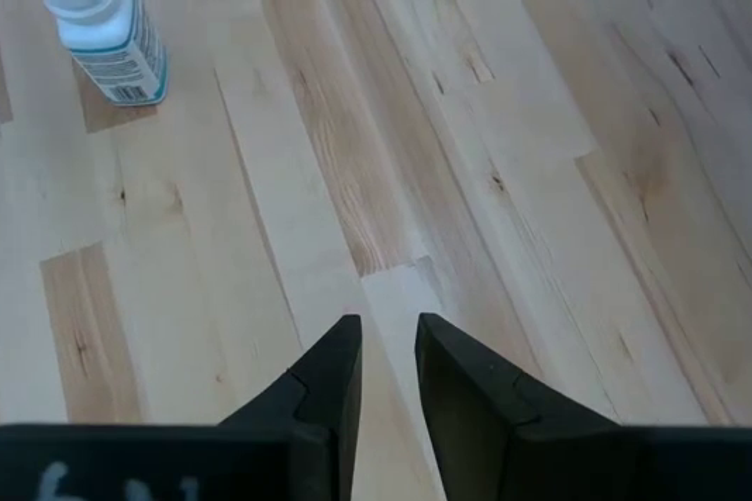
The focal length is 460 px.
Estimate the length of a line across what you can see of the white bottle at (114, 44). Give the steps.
Real span ≈ 4.7 cm
Endpoints: (78, 62), (153, 26)
Span in pixels = √((153 - 78)² + (62 - 26)²) = 83 px
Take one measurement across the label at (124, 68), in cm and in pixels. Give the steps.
Real span ≈ 4.6 cm
Endpoints: (100, 88), (159, 41)
Span in pixels = √((159 - 100)² + (88 - 41)²) = 75 px
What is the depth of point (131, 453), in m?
0.035
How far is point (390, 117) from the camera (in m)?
0.296
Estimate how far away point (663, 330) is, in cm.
26.2
